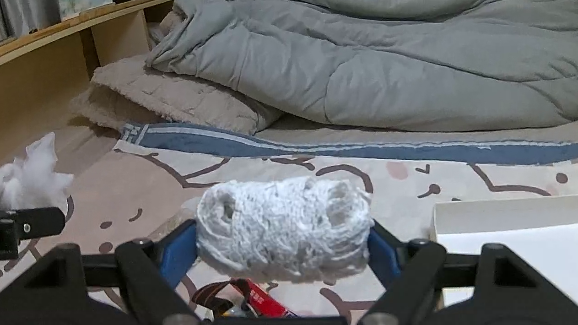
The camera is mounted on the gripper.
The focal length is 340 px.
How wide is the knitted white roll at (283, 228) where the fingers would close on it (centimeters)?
3.8 cm
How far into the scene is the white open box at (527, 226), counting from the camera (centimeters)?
37.1 cm
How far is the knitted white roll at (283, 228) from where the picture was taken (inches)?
4.5 in
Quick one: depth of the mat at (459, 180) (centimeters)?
47.8 cm
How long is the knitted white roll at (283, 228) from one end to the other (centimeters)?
6.3 cm
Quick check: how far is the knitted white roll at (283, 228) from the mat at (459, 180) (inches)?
17.9 in
